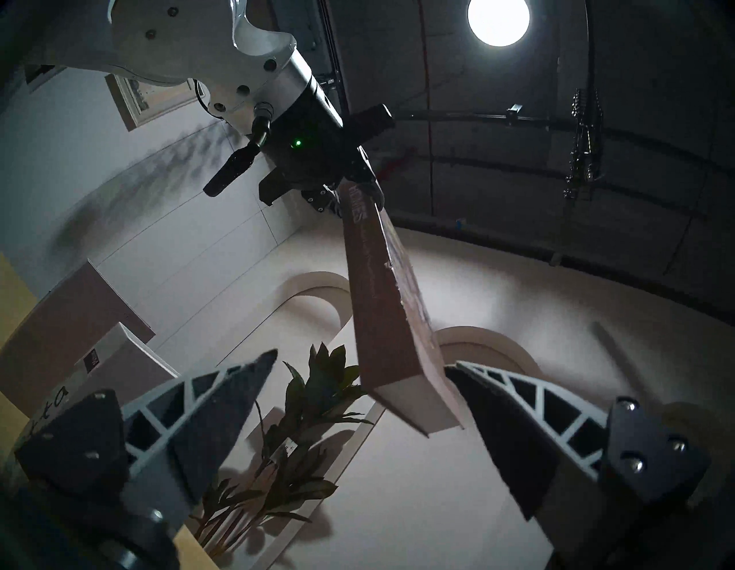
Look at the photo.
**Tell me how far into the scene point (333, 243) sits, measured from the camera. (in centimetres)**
266.5 cm.

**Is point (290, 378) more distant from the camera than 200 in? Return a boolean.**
False

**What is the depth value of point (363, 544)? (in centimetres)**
116.8 cm.

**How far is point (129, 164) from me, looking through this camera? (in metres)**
1.548 m.

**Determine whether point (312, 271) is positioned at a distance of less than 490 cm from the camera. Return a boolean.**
True

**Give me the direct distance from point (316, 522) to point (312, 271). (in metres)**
1.764 m.

